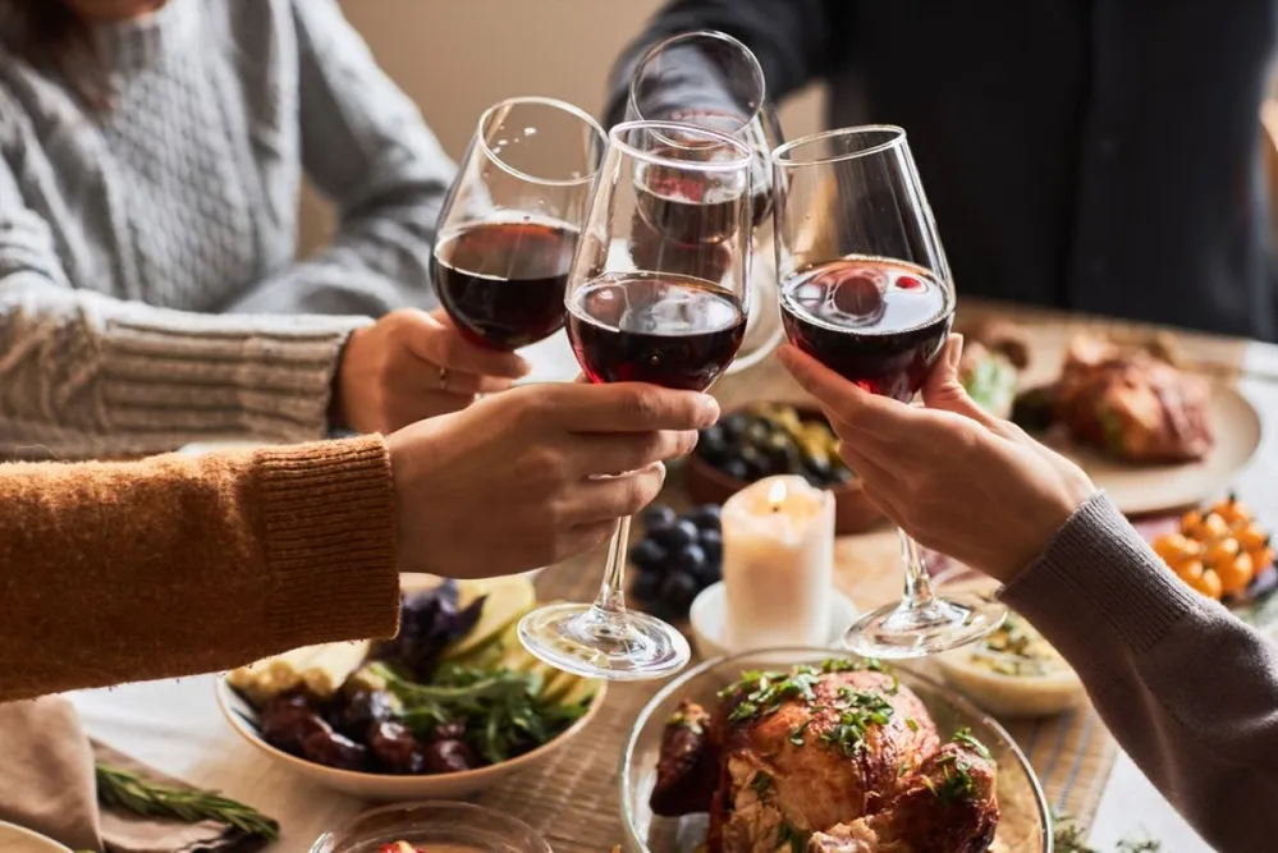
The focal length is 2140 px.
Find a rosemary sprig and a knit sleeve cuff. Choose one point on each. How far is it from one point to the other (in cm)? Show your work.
Rosemary sprig: at (178, 802), depth ≈ 105.7 cm
Knit sleeve cuff: at (330, 541), depth ≈ 94.5 cm
Difference across the image ≈ 16.3 cm
Depth difference = 105.7 − 94.5 = 11.2 cm
Total distance = √(difference across the image² + depth difference²) = √(16.3² + 11.2²) = 19.8 cm
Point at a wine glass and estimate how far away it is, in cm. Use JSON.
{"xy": [653, 336], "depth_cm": 90.5}
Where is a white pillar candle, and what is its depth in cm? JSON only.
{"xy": [778, 564], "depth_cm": 117.6}
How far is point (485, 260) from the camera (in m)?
1.06
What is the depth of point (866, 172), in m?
0.95
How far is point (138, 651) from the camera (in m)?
0.95
